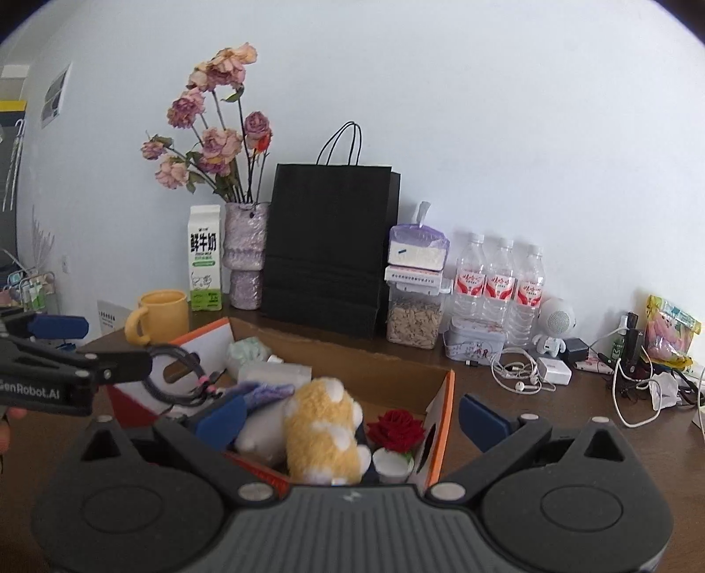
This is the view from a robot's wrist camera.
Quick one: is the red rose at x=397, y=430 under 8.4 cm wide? yep
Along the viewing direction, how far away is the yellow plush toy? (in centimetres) 24.0
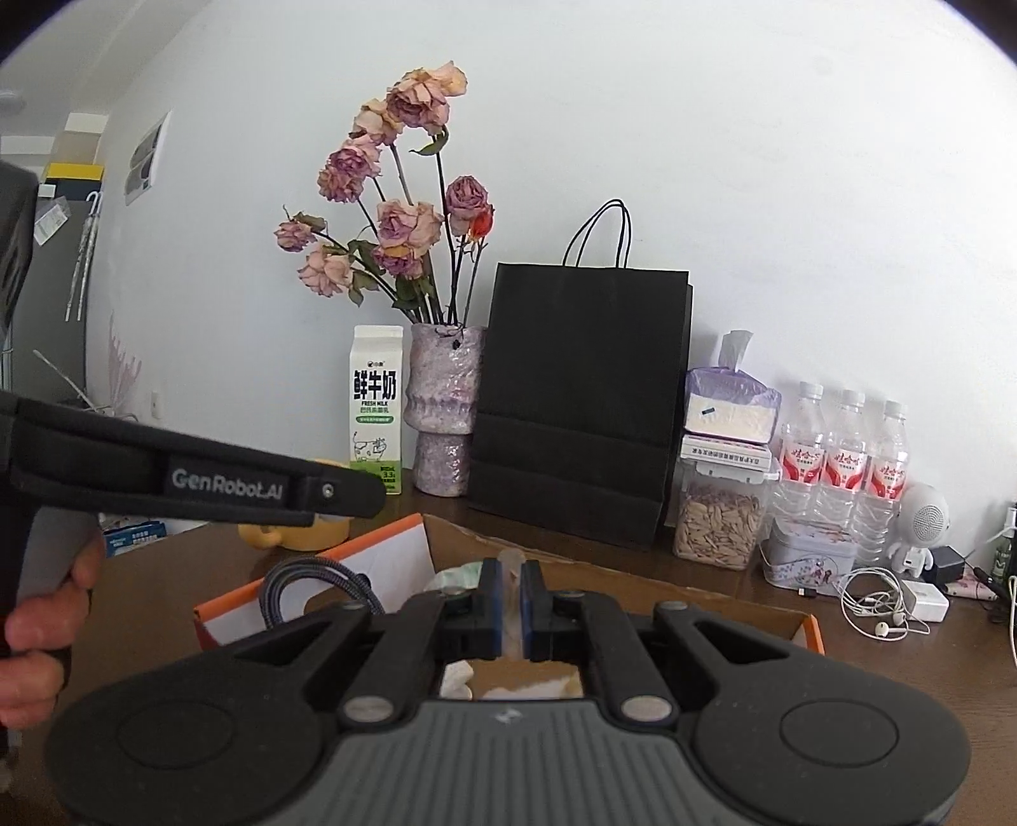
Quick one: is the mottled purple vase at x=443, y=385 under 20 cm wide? yep
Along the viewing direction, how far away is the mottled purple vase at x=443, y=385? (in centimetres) 62.2
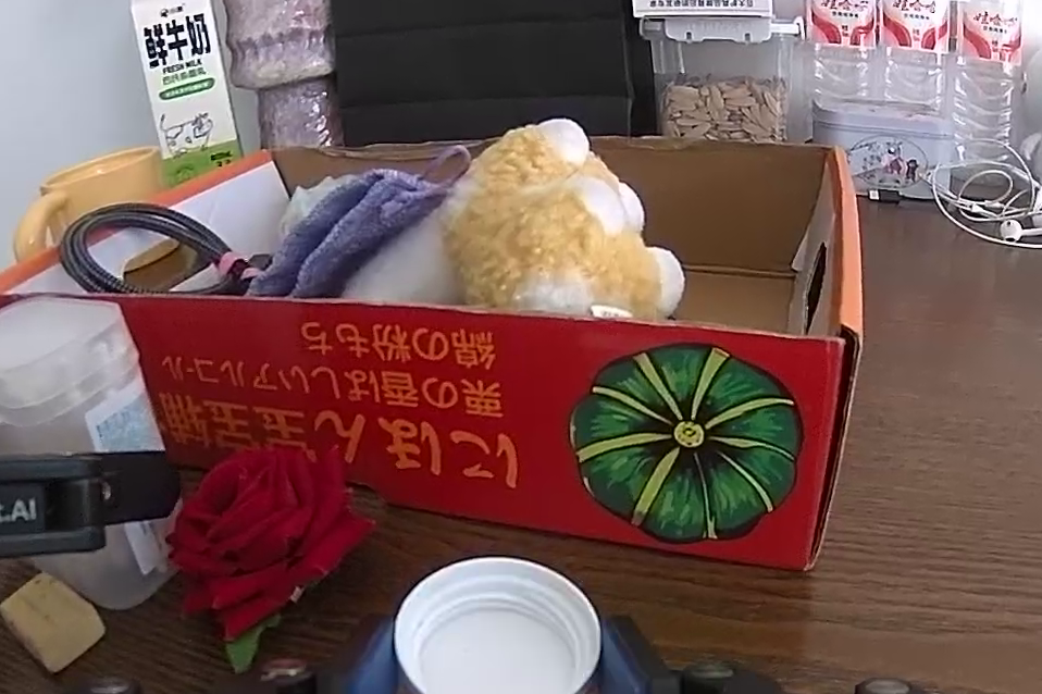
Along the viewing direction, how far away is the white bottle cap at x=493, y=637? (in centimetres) 14.1
